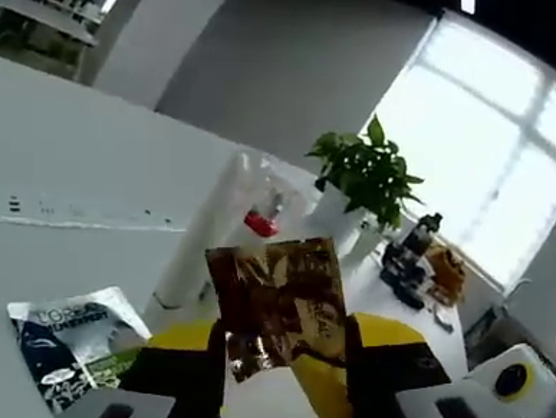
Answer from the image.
1. What's the length of the vector from the point at (95,369) to the point at (483,154), in m?
2.49 m
2. What's the z-distance of the point at (95,369) from the camera, in m?
0.13 m
3. The point at (479,198) or the point at (295,128): which one is farther away from the camera?
the point at (295,128)
4. How far is the point at (295,128) away from the point at (377,73), in m?
0.83 m
5. i need the depth for the point at (480,313)
[m]
1.89 m
